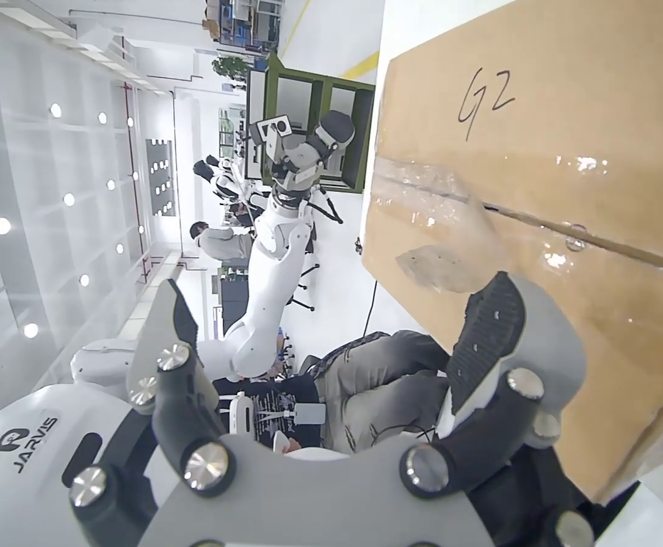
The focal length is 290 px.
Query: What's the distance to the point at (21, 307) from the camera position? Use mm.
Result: 3771 millimeters
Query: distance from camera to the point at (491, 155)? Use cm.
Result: 18.1 centimeters
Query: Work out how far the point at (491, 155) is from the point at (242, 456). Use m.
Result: 0.204 meters
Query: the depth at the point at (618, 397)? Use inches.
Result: 4.8 inches
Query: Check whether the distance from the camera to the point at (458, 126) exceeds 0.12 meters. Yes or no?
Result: yes
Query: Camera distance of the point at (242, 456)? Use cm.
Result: 6.2 centimeters
